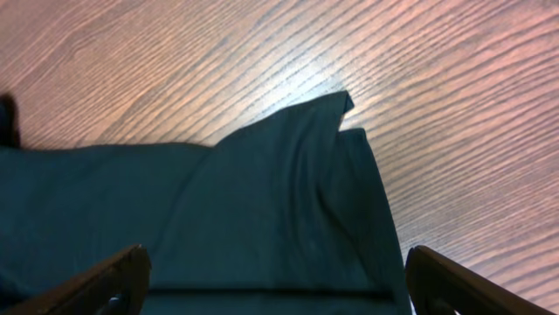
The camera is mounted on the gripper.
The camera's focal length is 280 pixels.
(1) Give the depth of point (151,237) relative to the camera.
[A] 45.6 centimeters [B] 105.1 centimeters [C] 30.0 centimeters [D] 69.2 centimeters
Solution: [C]
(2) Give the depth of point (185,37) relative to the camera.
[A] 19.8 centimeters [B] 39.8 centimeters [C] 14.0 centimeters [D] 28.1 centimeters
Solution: [D]
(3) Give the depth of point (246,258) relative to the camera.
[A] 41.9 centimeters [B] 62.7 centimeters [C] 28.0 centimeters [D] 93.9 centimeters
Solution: [C]
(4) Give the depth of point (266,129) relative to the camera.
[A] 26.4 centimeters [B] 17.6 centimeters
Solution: [A]
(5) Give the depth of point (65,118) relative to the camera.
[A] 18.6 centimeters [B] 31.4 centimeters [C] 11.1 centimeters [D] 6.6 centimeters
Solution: [B]
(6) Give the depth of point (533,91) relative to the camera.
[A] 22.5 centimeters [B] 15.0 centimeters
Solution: [A]
